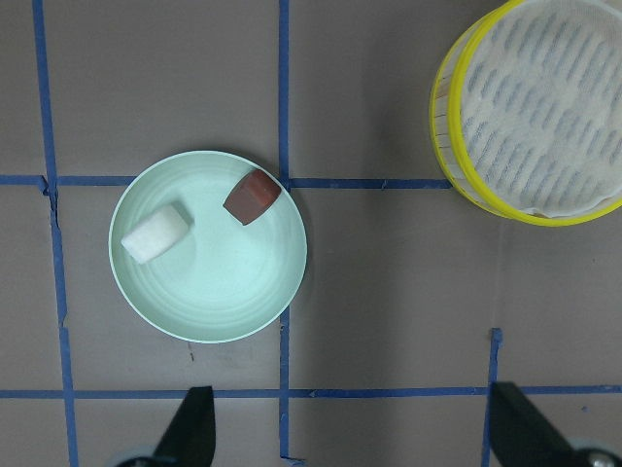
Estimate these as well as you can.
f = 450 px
To put the reddish-brown bun at <253, 197> on the opposite side of the white bun at <155, 233> in the camera's view, should it be moved left or right?
Left.
To pan the camera from the reddish-brown bun at <253, 197> toward the white bun at <155, 233>, which way should it not turn, right or left?
Right.
